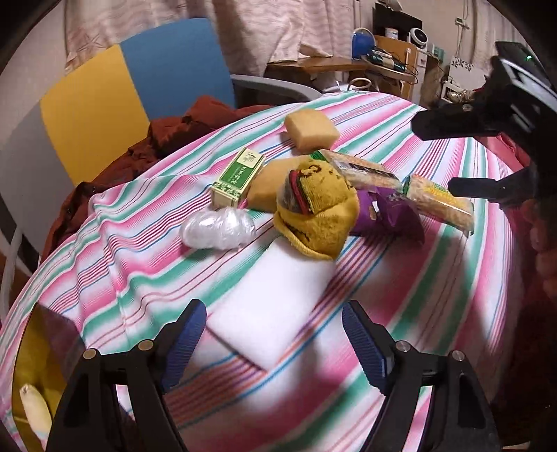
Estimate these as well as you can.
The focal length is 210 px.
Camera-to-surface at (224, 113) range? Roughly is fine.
337 millimeters
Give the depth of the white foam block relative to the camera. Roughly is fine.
146 millimeters
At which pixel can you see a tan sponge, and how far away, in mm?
(266, 187), 209 millimeters
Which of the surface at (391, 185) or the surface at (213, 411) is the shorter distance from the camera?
the surface at (213, 411)
